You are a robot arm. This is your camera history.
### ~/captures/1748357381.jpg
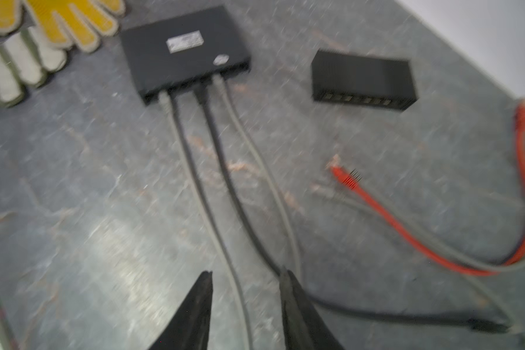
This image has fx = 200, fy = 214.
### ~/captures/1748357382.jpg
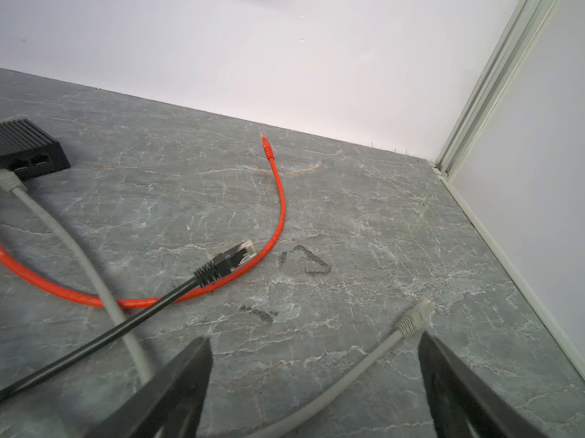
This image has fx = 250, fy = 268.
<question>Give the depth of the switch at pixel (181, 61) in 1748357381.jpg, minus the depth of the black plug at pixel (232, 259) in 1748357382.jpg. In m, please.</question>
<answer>0.093</answer>
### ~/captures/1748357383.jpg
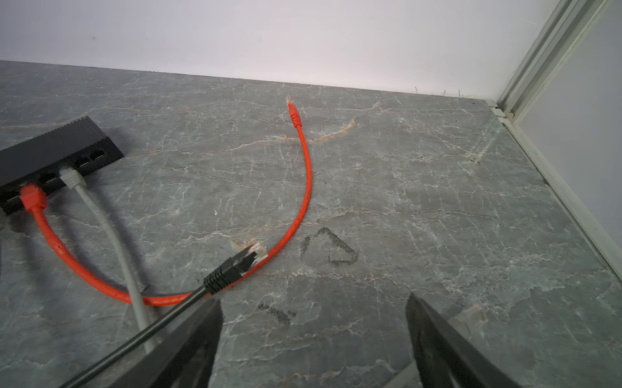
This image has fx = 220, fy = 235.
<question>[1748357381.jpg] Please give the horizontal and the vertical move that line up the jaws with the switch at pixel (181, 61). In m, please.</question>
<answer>left 0.084, up 0.089</answer>
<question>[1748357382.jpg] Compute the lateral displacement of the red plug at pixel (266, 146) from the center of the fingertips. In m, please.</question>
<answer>left 0.061</answer>
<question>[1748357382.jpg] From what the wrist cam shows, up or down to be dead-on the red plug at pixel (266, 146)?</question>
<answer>up</answer>
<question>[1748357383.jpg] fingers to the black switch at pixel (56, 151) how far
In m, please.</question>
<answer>0.309</answer>
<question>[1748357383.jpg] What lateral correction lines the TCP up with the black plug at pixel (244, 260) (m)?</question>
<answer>left 0.045</answer>
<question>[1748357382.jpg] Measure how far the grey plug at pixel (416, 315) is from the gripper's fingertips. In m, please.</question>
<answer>0.137</answer>
